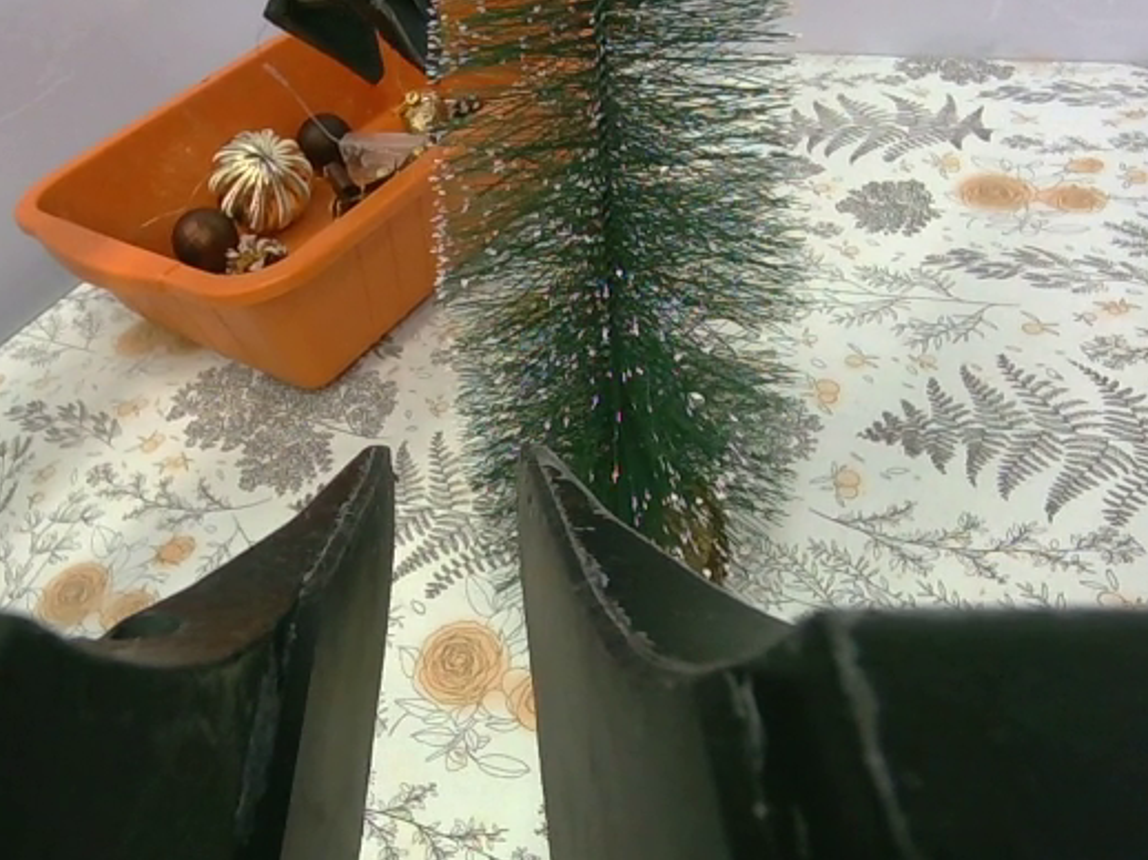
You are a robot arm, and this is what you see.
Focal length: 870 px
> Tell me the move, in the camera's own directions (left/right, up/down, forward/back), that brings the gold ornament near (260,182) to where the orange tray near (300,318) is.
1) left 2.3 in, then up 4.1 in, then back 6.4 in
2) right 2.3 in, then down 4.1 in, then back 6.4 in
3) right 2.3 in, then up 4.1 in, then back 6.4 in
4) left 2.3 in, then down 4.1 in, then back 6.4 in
2
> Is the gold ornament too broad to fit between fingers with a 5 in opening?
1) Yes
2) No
2
